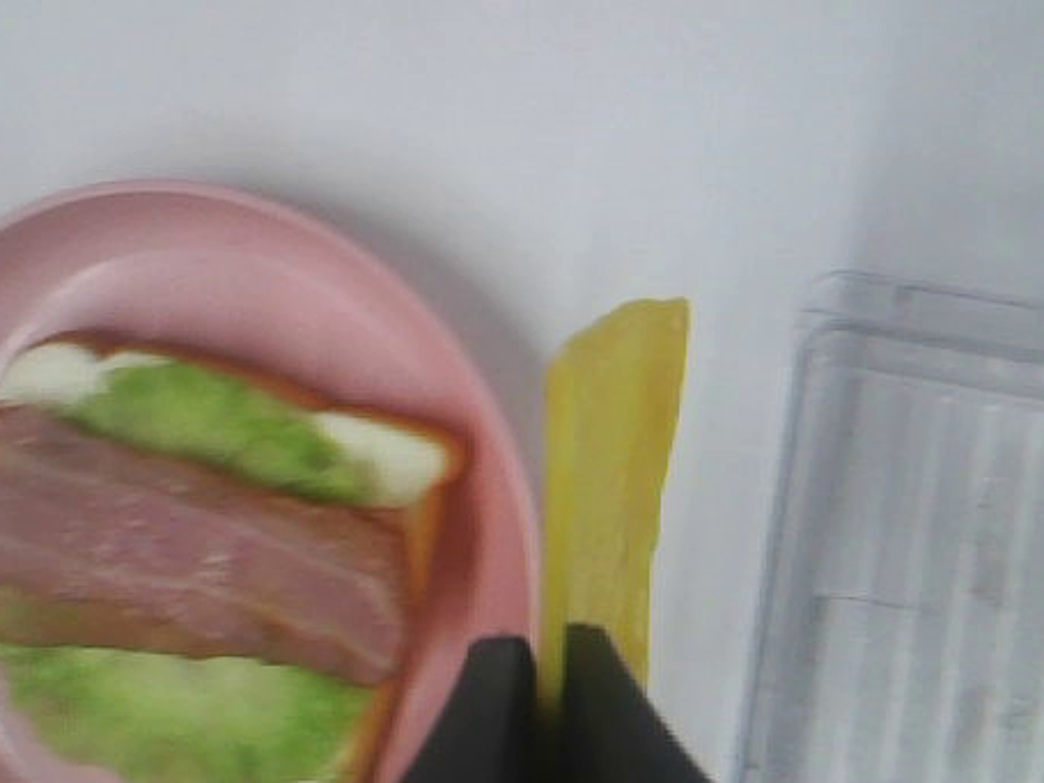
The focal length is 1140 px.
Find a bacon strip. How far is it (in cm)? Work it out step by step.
Pixel: (76, 538)
Endpoints: (144, 648), (200, 465)
Size in the image = √((200 − 144)² + (648 − 465)²) = 191 px
Real size ≈ 5.1 cm
Distance from the camera = focal length × real size ÷ size in the image = 1140 × 5.1 ÷ 191 = 30.4 cm
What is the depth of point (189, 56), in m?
0.326
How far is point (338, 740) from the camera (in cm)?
29.3
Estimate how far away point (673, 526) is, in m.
0.303
